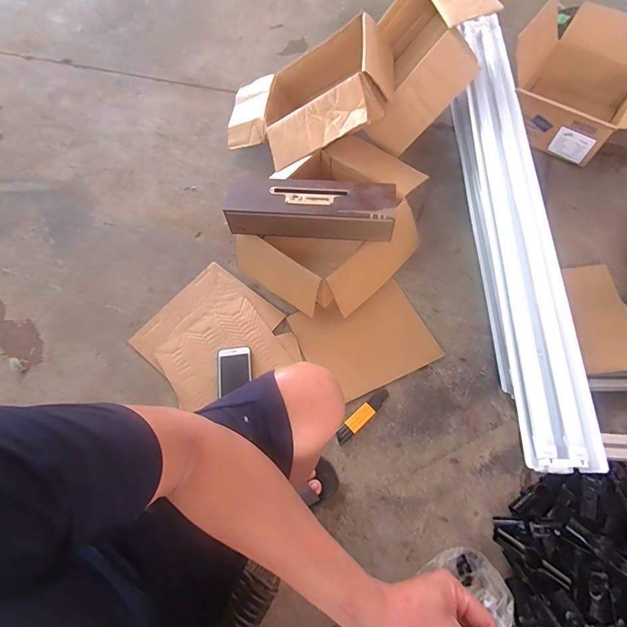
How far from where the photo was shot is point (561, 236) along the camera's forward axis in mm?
1031

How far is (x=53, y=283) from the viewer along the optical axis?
1.048 meters

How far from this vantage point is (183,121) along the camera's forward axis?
1.271 metres

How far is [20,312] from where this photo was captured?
1014mm

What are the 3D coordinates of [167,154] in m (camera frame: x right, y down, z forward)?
(-0.464, -0.506, 1.197)

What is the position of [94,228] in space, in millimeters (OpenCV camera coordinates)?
(-652, -254, 1120)

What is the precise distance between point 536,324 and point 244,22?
61.51 inches

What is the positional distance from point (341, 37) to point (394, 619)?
1279mm

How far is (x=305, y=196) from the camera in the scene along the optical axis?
835 mm

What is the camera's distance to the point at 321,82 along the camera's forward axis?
1.122 metres

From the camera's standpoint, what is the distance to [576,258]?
0.995 meters

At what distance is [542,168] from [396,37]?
23.71 inches

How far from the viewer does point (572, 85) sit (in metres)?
1.264

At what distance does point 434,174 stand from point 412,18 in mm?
480

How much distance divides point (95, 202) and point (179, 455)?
1.072 meters

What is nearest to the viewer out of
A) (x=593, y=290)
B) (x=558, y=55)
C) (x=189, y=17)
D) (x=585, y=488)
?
(x=585, y=488)

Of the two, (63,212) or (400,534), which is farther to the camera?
(63,212)

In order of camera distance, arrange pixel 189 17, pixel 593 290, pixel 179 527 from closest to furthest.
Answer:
pixel 179 527 → pixel 593 290 → pixel 189 17

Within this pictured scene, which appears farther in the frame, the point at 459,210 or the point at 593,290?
the point at 459,210

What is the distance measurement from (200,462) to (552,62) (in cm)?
161.9

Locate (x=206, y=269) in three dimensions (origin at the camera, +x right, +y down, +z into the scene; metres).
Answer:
(-0.290, -0.118, 1.017)

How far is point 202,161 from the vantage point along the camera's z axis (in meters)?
1.197

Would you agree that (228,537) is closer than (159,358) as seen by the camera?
Yes
